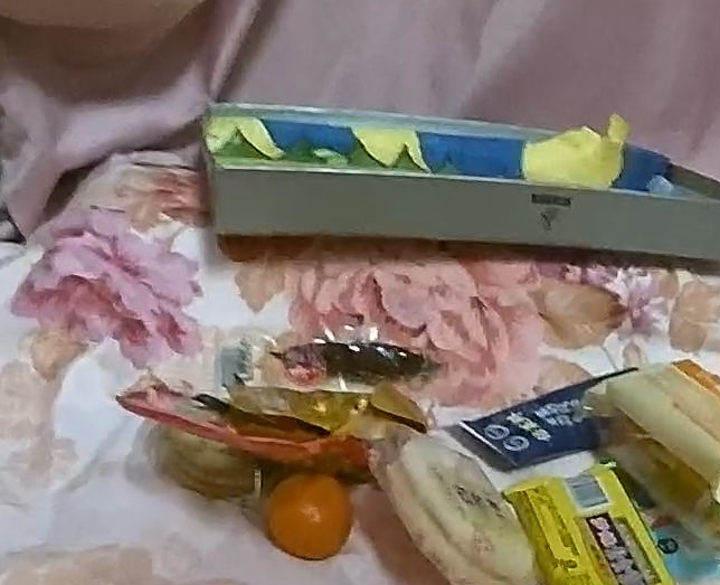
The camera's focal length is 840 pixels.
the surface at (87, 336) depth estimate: 42.9 cm
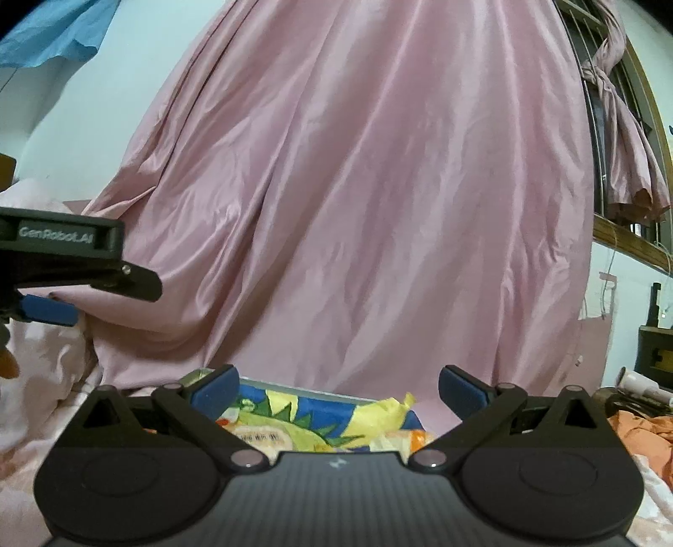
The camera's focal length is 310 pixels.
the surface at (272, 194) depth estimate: 48.7 cm
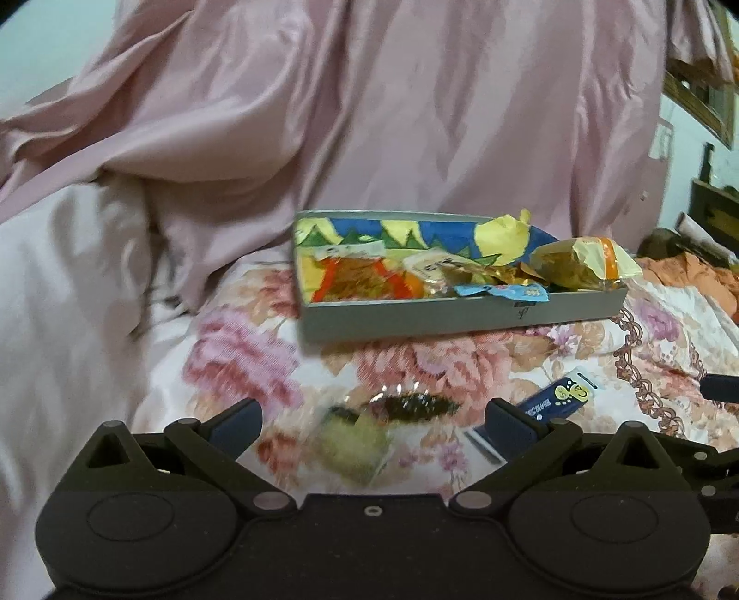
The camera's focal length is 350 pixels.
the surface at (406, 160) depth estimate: 52.0 cm
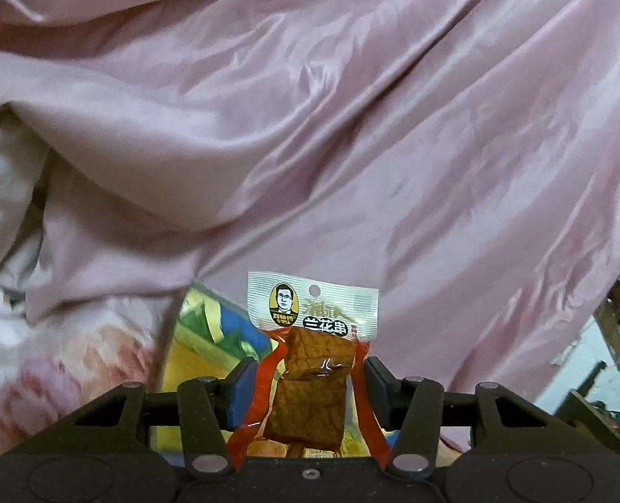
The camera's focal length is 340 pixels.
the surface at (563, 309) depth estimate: 60.1 cm
